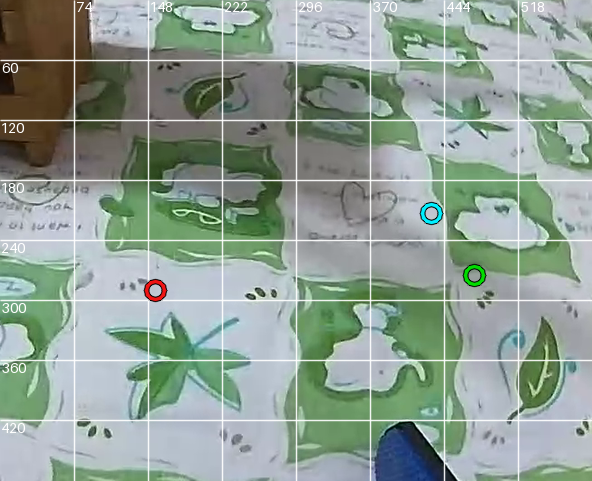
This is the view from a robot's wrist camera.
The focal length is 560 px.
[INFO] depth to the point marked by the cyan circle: 15.9 centimetres
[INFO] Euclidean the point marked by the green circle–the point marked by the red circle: 8.5 centimetres
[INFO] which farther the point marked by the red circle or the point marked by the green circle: the point marked by the green circle
